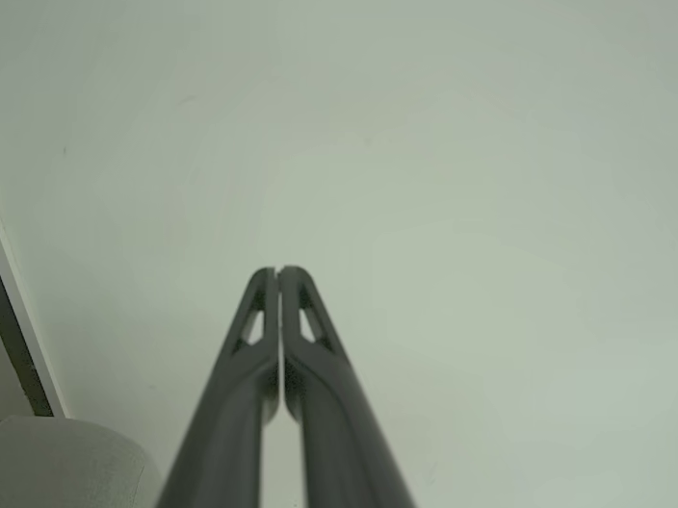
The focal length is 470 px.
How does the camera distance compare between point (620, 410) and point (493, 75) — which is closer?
point (493, 75)

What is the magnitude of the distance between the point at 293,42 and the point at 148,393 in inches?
26.98

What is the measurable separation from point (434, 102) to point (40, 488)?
692mm

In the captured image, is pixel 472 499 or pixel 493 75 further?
pixel 472 499

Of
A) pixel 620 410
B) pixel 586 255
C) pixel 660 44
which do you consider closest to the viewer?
pixel 660 44

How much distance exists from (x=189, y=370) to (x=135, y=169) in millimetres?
402

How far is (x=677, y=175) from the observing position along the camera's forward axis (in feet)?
2.292

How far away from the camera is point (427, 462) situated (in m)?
1.046

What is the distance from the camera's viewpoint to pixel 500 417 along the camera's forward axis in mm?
974

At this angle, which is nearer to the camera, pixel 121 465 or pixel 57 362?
pixel 121 465

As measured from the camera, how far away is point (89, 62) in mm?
536

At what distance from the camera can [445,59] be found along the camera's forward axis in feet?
1.926

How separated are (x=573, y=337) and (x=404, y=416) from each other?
13.19 inches

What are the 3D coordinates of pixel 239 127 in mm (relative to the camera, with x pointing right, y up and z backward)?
(-131, 168, -604)

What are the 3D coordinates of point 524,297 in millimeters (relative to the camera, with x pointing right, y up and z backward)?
(296, -70, -807)

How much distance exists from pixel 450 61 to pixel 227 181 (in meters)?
0.324

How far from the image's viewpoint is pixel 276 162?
63.6 centimetres

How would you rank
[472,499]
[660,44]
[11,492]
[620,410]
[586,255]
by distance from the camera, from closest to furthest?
[11,492]
[660,44]
[586,255]
[620,410]
[472,499]

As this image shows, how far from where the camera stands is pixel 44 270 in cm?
69.7

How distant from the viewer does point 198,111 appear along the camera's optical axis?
1.924ft

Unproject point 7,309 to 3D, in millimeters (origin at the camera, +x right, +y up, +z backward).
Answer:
(-561, -96, -722)

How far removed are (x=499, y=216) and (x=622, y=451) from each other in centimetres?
68.9

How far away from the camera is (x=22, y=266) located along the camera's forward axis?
27.13 inches
